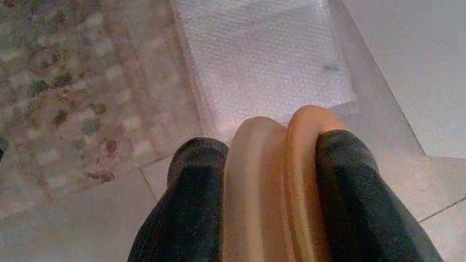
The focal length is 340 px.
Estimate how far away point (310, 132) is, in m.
0.09
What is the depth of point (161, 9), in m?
0.66
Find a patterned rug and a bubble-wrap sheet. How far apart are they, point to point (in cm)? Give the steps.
Patterned rug: at (71, 84), depth ~ 65.7 cm
Bubble-wrap sheet: at (258, 42), depth ~ 64.8 cm
Difference in the image plane ~ 36.8 cm
Depth difference = 65.7 - 64.8 = 0.9 cm
Distance = sqrt(difference in the image plane**2 + depth difference**2) = sqrt(36.8**2 + 0.9**2) = 36.8 cm
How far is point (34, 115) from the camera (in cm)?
65.7
